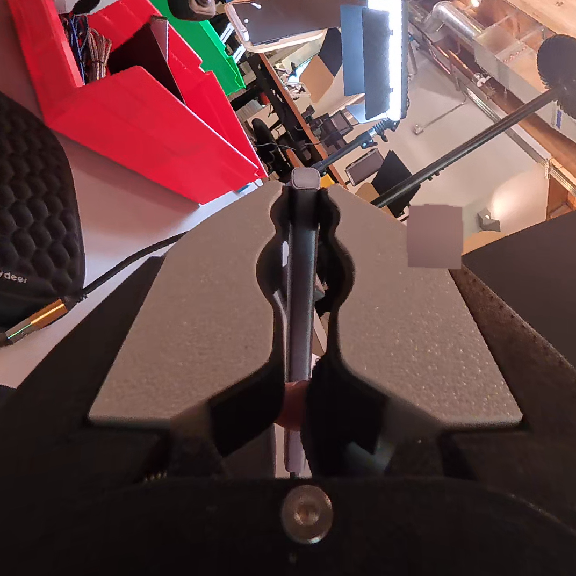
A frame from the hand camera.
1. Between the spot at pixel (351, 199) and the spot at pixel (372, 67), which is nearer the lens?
The closer one is the spot at pixel (351, 199).
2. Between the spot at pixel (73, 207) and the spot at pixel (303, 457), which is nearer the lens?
The closer one is the spot at pixel (303, 457).
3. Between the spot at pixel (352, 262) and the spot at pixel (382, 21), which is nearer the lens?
The closer one is the spot at pixel (352, 262).
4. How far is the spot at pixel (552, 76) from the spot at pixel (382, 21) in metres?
Close to 1.296 metres.
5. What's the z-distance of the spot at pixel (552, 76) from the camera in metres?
1.665 metres, roughly.
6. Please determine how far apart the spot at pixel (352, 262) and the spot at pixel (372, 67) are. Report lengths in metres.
They're about 0.921 metres apart.
